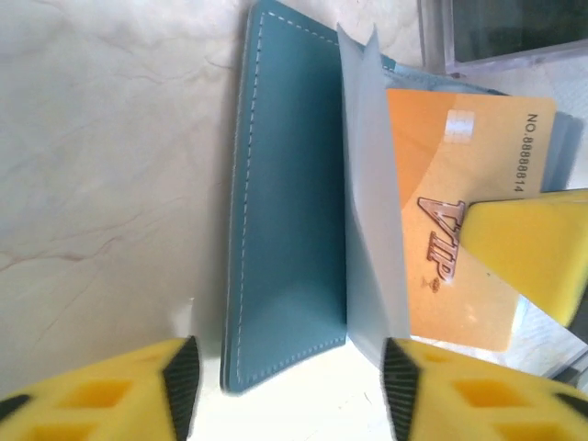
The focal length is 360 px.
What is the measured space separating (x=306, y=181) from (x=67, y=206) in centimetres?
6.3

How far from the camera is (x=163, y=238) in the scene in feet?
0.296

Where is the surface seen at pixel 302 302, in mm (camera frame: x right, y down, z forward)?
(4, 26, 116)

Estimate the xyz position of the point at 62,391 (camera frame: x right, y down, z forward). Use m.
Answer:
(-0.041, 0.031, 0.064)

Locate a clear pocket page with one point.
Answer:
[367,184]

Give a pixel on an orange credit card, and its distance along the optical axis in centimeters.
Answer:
(459,230), 12.3 centimeters

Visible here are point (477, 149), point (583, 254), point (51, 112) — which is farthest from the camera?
point (477, 149)

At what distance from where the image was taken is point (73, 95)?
0.072 meters

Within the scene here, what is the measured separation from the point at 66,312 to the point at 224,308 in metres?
0.041

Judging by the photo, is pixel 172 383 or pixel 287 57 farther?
pixel 287 57

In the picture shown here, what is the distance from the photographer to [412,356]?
0.077 metres

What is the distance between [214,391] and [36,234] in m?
0.068

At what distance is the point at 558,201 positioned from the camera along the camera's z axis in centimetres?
10.0

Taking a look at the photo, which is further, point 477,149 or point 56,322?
point 477,149

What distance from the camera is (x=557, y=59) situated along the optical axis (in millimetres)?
118

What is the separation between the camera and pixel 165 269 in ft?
0.303

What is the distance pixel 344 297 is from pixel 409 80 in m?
0.083

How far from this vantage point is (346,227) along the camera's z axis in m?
0.118

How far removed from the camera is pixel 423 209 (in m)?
0.126
